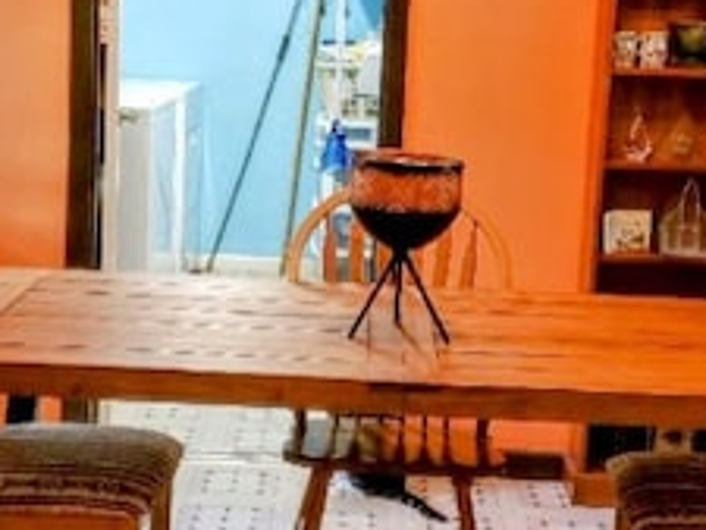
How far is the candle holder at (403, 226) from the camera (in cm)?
239.6
